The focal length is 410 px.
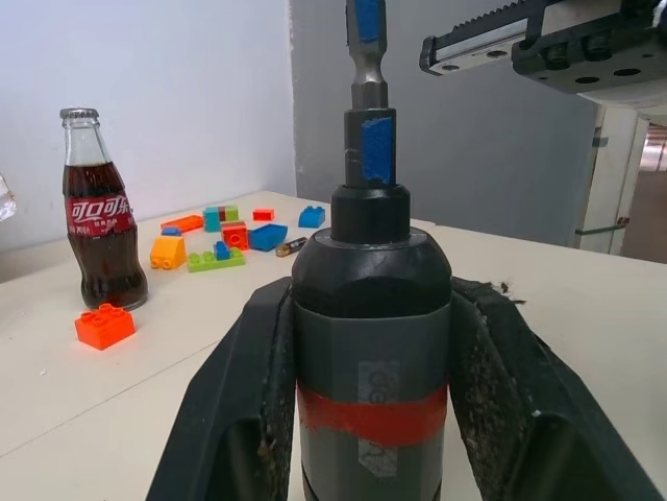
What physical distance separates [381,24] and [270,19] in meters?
0.881

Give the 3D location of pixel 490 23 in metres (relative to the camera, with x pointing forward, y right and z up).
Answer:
(0.123, 0.048, 0.069)

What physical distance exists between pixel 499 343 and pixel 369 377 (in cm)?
2.5

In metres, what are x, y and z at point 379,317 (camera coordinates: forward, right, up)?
(0.076, 0.009, -0.012)

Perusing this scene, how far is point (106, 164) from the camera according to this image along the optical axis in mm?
375

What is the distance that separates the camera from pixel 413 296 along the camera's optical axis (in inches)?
3.01

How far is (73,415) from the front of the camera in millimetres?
264

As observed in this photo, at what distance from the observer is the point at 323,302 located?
0.078 metres

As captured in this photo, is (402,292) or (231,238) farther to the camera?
(231,238)

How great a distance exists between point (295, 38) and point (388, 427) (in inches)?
36.97

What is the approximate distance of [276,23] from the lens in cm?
84.6

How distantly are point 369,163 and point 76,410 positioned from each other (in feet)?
0.935

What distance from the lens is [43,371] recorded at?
31.2cm

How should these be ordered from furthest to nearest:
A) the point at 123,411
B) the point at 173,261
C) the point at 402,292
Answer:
the point at 173,261 → the point at 123,411 → the point at 402,292

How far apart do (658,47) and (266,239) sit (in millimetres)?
483

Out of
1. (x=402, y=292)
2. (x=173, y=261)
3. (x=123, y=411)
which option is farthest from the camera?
(x=173, y=261)

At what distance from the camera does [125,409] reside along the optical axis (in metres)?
0.269

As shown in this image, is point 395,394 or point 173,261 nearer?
point 395,394

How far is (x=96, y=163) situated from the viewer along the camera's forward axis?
1.207 feet

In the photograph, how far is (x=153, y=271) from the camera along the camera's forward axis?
495 millimetres

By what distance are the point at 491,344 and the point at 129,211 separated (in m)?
0.401

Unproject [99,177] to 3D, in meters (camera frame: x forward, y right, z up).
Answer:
(0.369, -0.211, 0.067)

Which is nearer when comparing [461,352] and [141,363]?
[461,352]
